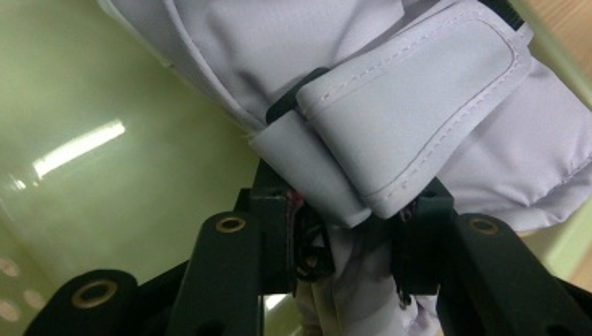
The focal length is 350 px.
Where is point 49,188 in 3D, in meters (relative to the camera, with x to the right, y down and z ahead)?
(-0.108, 0.009, 0.153)

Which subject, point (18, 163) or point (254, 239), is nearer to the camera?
point (254, 239)

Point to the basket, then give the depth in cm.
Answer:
(83, 110), 16.0 cm

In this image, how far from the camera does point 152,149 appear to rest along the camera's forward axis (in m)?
0.166

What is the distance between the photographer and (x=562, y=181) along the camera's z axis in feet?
0.291

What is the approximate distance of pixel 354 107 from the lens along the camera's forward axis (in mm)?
67

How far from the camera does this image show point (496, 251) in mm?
62

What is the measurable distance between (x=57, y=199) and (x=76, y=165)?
0.65 inches

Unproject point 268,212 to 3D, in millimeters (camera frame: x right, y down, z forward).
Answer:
(-6, 10, 77)

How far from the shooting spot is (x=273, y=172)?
0.083m

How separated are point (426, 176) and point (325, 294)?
1.63 inches

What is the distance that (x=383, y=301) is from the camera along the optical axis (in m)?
0.087

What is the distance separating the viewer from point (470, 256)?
6.1 cm

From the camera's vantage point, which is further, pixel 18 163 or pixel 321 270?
pixel 18 163

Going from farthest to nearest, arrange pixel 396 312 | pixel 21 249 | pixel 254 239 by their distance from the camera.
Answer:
1. pixel 21 249
2. pixel 396 312
3. pixel 254 239

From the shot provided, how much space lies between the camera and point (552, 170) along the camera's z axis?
0.291 feet

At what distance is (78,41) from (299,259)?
0.152 meters

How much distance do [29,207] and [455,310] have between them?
0.167 metres
